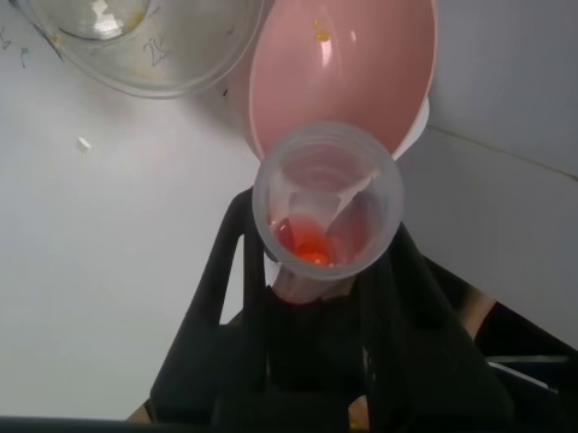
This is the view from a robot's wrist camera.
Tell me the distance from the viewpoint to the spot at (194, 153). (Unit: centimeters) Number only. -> 27.6
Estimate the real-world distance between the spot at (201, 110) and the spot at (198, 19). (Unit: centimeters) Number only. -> 5.5
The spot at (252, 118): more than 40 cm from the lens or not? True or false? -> false
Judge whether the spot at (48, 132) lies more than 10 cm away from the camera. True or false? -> true
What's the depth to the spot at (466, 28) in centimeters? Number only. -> 31.7
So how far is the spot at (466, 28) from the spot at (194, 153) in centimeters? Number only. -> 23.8
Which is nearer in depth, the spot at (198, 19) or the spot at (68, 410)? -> spot at (198, 19)
